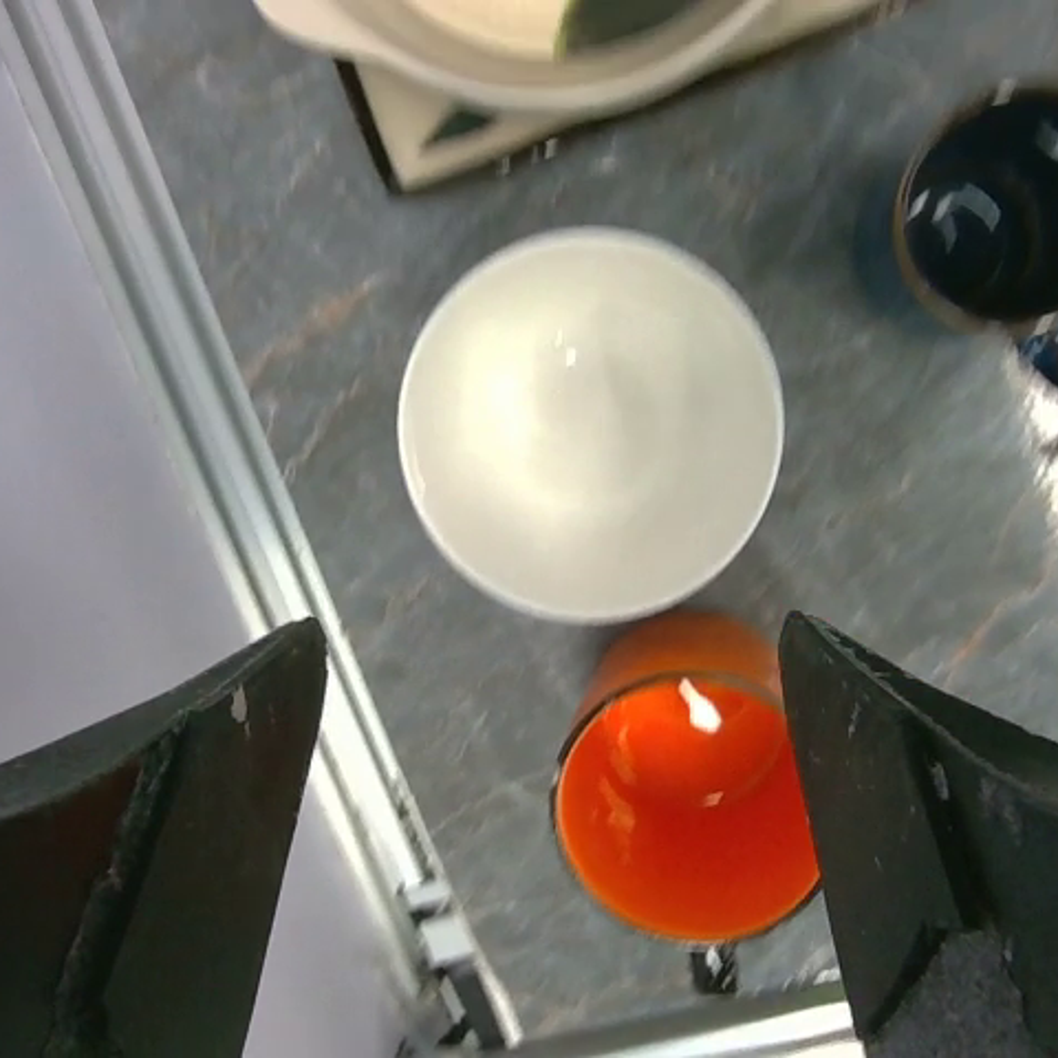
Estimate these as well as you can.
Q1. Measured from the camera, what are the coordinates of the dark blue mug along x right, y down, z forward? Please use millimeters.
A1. (146, -104, 272)

